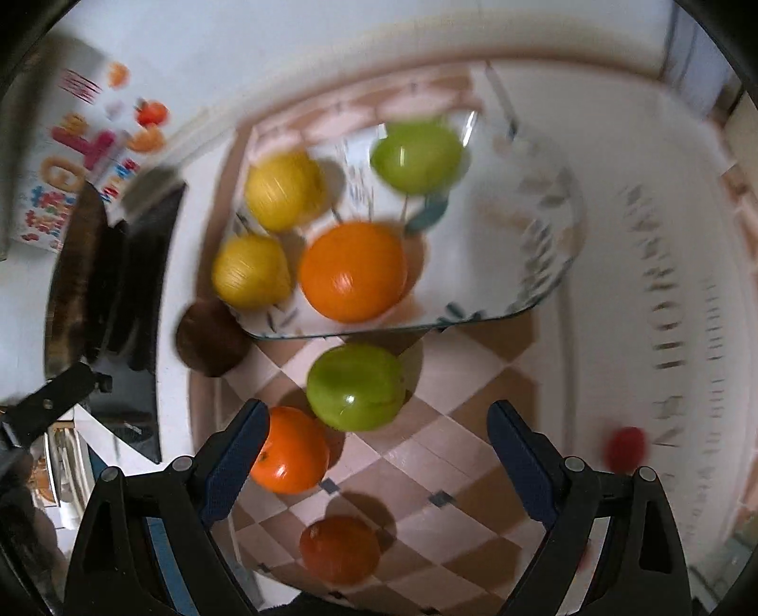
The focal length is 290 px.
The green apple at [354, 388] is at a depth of 14.6 centimetres.
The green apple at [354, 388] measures 5.4 centimetres across.
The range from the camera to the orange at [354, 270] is 14.3 centimetres.
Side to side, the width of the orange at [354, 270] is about 5.9 centimetres.
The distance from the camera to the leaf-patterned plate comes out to 16.9 centimetres.
